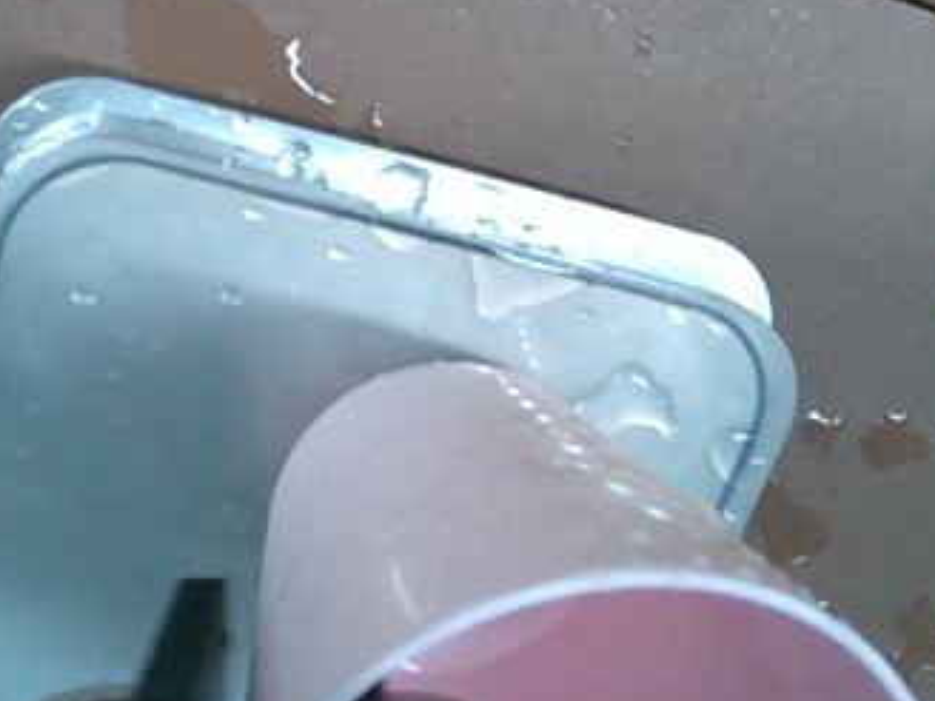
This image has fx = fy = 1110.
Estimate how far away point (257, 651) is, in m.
0.149
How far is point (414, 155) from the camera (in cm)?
21.1
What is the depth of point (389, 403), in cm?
17.4
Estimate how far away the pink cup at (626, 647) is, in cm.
13.2
